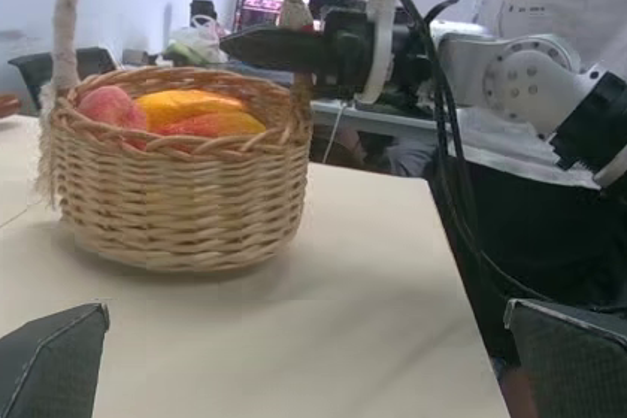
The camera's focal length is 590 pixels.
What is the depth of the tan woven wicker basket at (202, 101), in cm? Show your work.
Real size ≈ 17.9 cm
Edges: (53, 85), (309, 114)
Size in pixels = √((309 − 53)² + (114 − 85)²) = 258 px
Distance = focal length × real size ÷ size in pixels = 590 × 17.9 ÷ 258 = 40.9 cm
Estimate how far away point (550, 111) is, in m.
0.379
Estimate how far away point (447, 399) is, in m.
0.352
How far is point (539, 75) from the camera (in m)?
0.375
